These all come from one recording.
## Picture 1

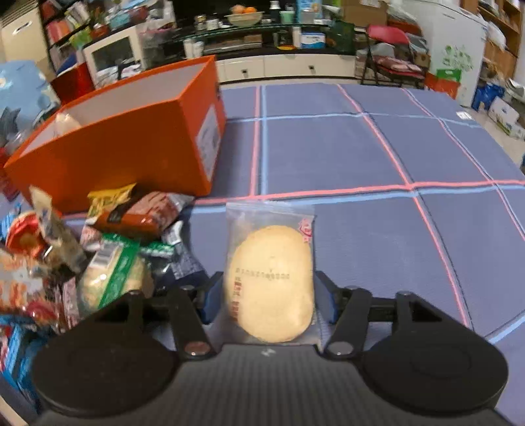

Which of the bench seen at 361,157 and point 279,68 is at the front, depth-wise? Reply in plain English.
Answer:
Of the bench seen at 361,157 and point 279,68, nearest the camera position is the bench seen at 361,157.
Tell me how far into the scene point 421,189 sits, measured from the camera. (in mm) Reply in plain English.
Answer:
The depth at point 421,189 is 221 mm.
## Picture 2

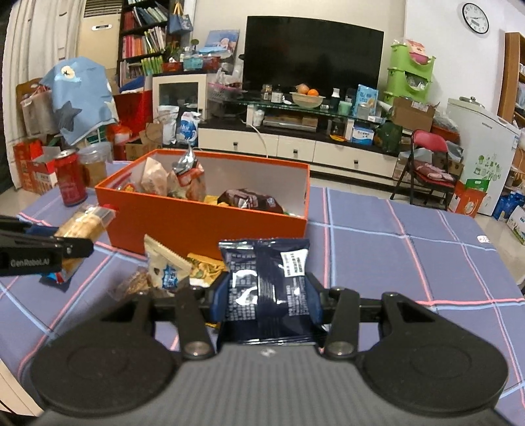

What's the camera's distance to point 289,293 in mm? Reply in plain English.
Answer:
Looking through the camera, point 289,293 is about 123 mm away.
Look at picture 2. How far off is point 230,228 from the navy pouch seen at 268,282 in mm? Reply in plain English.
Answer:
distance from the navy pouch seen at 268,282 to point 230,228 is roughly 146 mm
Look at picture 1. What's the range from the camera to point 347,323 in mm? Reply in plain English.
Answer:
Point 347,323 lies at roughly 69 mm from the camera.
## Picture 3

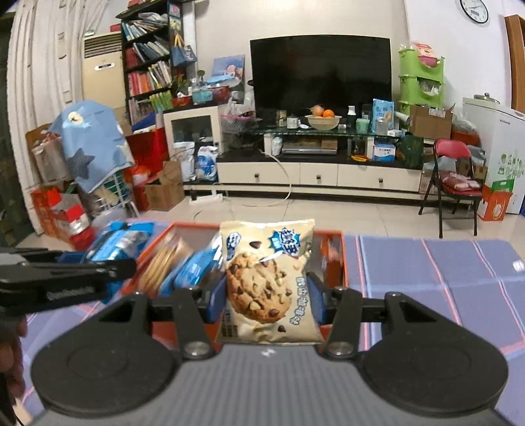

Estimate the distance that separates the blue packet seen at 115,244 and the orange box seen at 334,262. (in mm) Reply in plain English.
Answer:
Taking depth into account, the blue packet seen at 115,244 and the orange box seen at 334,262 are 245 mm apart.
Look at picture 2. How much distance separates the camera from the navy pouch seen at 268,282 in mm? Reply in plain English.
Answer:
The navy pouch seen at 268,282 sits 127 mm from the camera.
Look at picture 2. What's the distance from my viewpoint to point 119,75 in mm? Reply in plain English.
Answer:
Point 119,75 appears at a camera distance of 1723 mm.
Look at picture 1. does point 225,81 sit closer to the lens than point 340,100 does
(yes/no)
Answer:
no
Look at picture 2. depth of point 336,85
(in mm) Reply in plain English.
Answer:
Seen from the camera, point 336,85 lies at a depth of 1534 mm.
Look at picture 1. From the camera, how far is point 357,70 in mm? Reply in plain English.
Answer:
The depth at point 357,70 is 1252 mm.
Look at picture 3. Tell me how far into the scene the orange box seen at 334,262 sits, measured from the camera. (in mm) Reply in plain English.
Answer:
From the look of it, the orange box seen at 334,262 is 292 mm from the camera.
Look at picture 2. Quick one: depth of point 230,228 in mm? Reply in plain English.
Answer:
The depth at point 230,228 is 265 mm.
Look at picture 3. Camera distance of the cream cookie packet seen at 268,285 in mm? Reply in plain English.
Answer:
The cream cookie packet seen at 268,285 appears at a camera distance of 124 mm.
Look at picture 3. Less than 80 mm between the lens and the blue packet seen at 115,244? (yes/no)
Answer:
no
